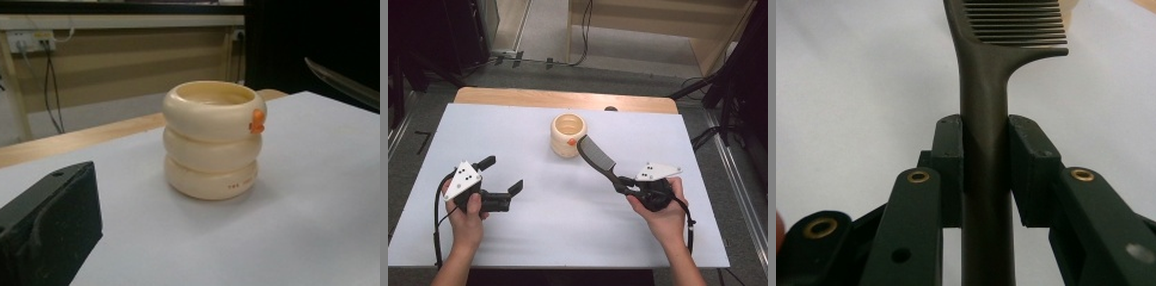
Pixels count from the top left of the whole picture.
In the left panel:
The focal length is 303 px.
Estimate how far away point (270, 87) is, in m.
1.61
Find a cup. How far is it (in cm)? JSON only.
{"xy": [213, 140], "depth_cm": 27.1}
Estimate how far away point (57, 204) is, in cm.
7.0
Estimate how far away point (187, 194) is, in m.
0.31
